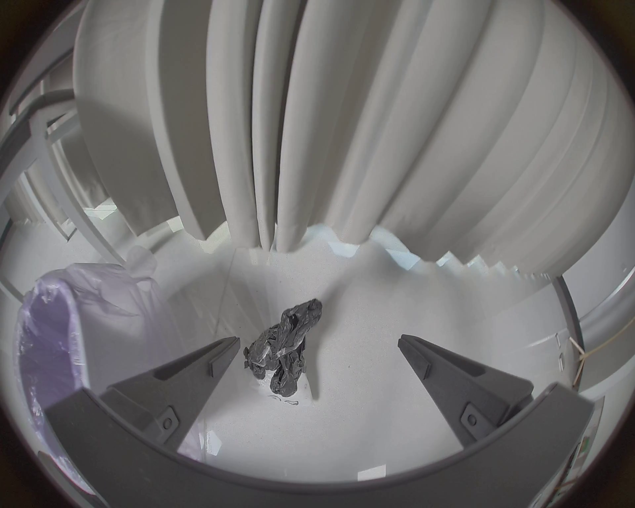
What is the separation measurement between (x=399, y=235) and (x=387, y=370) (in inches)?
14.12

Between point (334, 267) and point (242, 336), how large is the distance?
0.848 ft

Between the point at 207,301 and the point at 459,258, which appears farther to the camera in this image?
the point at 459,258

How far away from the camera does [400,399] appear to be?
262 millimetres

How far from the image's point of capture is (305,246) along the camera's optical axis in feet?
1.464

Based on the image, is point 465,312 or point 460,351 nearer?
point 460,351

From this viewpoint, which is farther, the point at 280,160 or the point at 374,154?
the point at 374,154

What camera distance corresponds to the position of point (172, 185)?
25.0cm

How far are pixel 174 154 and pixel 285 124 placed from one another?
186mm

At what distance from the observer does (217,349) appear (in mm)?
69

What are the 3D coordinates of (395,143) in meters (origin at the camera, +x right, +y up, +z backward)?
(0.133, 0.188, -0.243)

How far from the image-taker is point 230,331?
0.292 meters

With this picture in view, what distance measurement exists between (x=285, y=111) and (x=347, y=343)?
0.400 meters

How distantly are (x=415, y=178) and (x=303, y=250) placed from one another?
32.1 centimetres

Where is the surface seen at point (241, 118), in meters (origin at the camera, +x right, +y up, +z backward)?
(-0.094, 0.169, -0.169)

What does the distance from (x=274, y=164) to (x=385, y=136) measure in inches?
7.37

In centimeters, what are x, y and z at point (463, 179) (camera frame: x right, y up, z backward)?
(30.9, 15.8, -27.3)

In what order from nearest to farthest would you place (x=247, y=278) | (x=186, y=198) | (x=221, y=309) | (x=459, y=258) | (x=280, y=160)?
(x=280, y=160)
(x=186, y=198)
(x=221, y=309)
(x=247, y=278)
(x=459, y=258)

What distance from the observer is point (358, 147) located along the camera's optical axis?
0.279m

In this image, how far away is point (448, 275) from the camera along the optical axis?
0.483 metres

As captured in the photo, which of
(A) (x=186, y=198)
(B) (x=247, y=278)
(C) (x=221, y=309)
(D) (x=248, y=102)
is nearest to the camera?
(D) (x=248, y=102)

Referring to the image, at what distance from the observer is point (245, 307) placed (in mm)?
325

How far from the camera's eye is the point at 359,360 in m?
0.303
